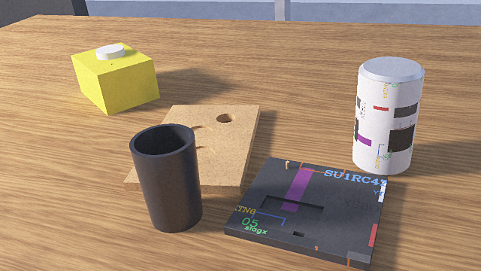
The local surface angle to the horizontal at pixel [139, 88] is 90°.
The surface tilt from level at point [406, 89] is 90°.
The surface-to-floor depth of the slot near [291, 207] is 0.4 cm.
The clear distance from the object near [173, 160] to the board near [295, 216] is 3.3 cm.
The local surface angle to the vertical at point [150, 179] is 2°.
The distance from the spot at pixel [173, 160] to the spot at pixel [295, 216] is 13.5 cm.
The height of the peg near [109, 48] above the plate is 1.1 cm.
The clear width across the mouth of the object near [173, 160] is 5.4 cm.
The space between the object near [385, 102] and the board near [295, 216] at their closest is 0.9 cm.
